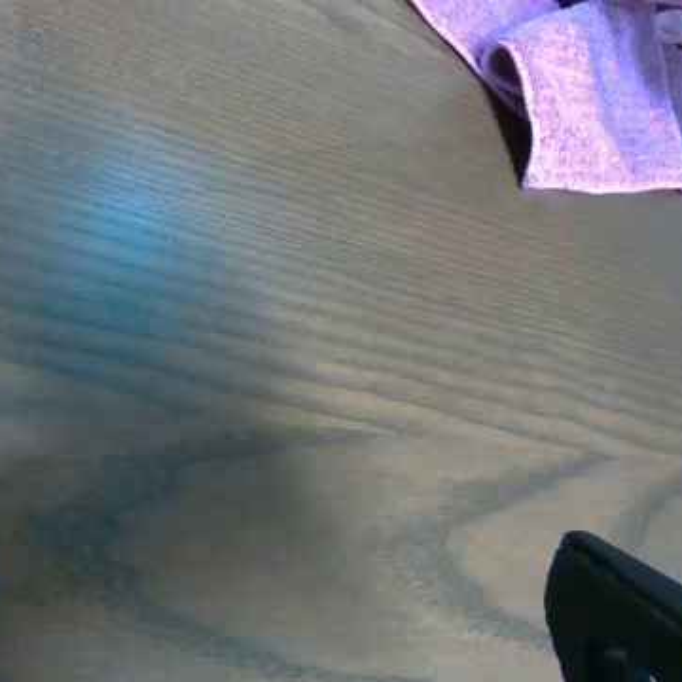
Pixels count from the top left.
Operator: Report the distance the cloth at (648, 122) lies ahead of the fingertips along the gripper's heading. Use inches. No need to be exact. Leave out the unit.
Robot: 11
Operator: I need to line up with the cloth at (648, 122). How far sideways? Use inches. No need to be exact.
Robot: right by 8
